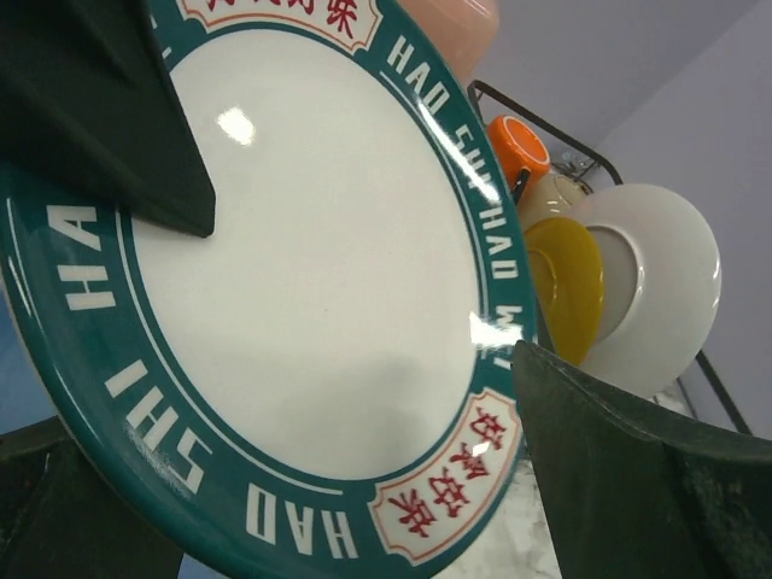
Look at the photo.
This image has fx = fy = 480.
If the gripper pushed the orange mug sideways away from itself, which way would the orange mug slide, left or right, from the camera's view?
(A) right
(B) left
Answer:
A
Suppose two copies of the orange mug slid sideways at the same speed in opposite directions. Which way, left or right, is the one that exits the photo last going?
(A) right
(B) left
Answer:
B
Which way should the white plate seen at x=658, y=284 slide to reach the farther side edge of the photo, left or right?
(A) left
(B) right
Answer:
A
